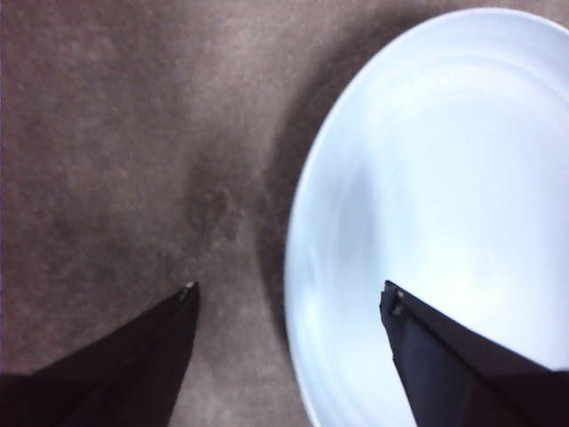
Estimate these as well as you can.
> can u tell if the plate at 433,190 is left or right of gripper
right
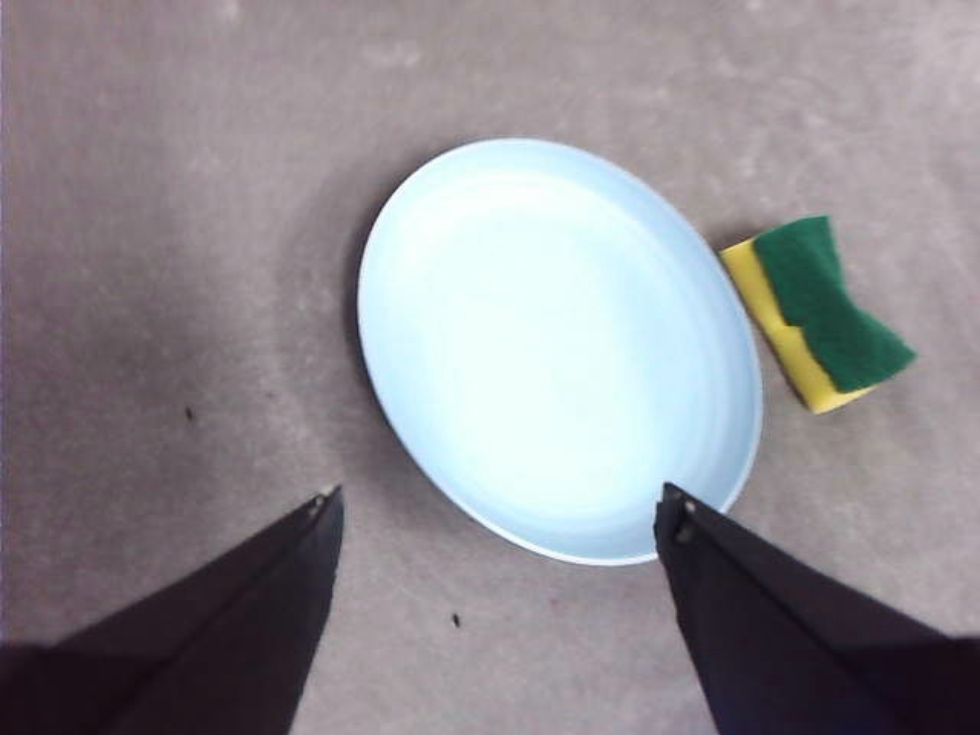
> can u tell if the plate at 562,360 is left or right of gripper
right
